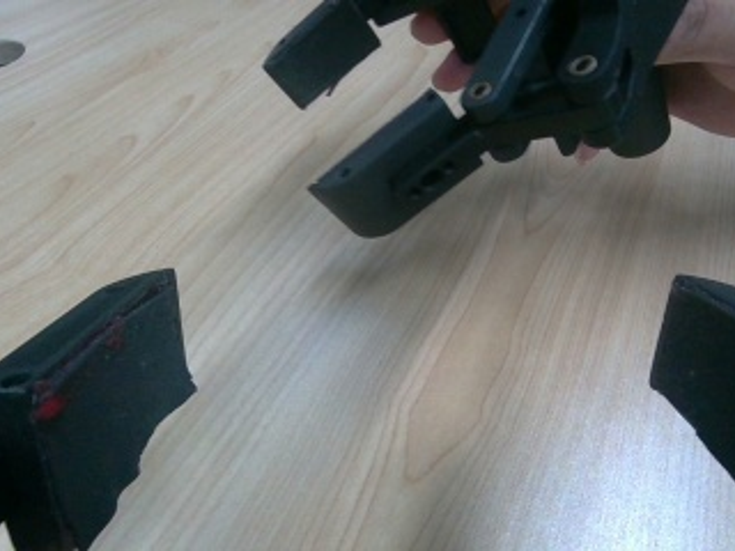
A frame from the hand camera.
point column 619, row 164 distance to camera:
26.7 cm
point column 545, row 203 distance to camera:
24.6 cm
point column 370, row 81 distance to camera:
32.5 cm
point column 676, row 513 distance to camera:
15.2 cm
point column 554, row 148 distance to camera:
27.7 cm
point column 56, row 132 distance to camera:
28.9 cm
